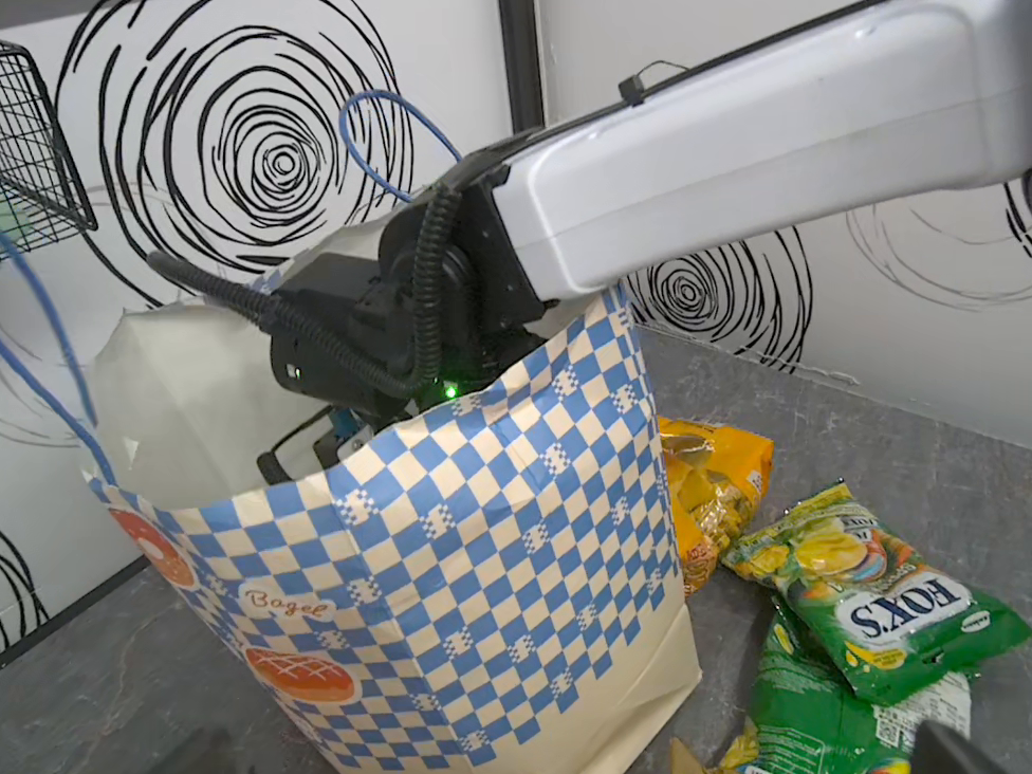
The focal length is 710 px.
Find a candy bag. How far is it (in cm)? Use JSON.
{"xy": [897, 622], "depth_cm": 43.1}
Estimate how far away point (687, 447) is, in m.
0.547
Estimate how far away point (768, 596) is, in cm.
51.5
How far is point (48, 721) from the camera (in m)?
0.479
